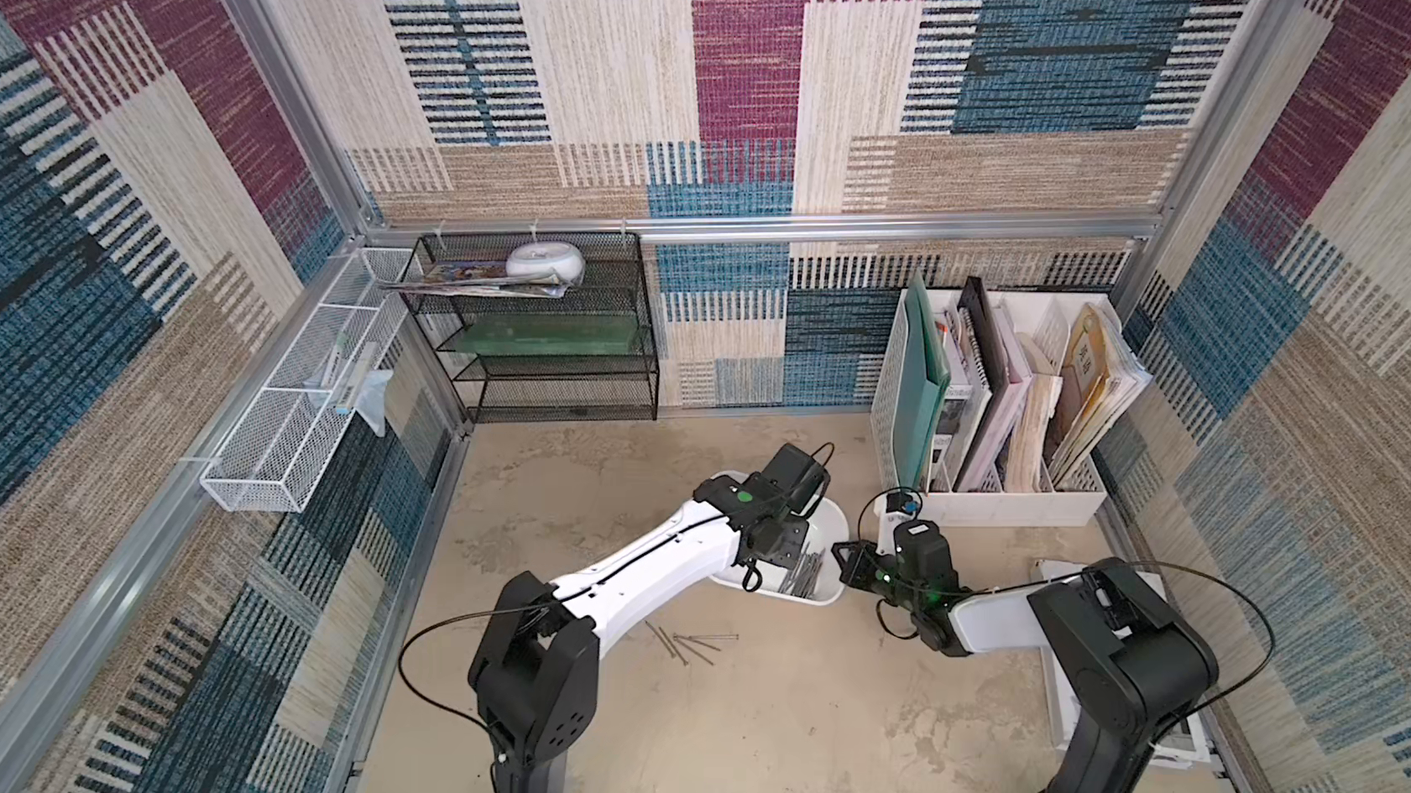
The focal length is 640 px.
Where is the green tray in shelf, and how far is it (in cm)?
(552, 336), 96.3 cm
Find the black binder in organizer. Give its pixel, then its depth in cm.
(974, 303), 94.3 cm
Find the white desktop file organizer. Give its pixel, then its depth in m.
(992, 409), 0.869 m
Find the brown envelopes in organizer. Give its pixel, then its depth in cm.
(1104, 378), 90.7 cm
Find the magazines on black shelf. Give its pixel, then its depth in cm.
(547, 272), 80.4 cm
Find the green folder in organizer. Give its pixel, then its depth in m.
(922, 383), 0.835 m
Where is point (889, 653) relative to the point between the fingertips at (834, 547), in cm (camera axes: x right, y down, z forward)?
7.1, 14.7, -5.6
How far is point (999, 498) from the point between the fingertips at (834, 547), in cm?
27.0
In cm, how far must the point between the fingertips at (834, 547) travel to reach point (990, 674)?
28.2
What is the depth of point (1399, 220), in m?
0.632
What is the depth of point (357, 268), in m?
0.909
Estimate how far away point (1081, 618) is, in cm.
52.7
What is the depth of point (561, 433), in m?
1.204
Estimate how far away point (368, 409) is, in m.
0.788
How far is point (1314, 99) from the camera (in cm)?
72.4
